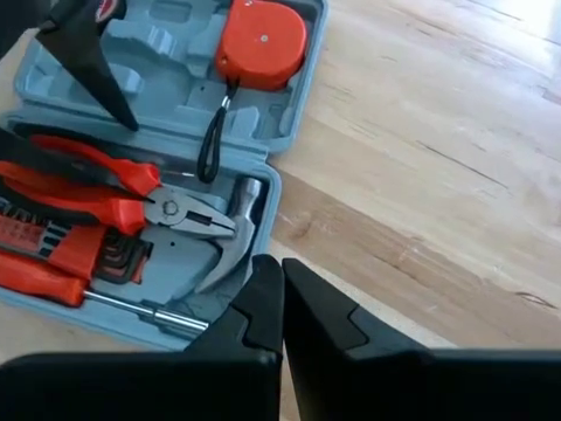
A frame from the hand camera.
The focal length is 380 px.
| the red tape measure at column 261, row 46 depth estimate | 9.8 inches. |
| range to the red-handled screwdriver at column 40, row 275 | 8.5 inches. |
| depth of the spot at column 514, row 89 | 10.8 inches. |
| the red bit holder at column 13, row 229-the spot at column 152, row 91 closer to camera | The red bit holder at column 13, row 229. |
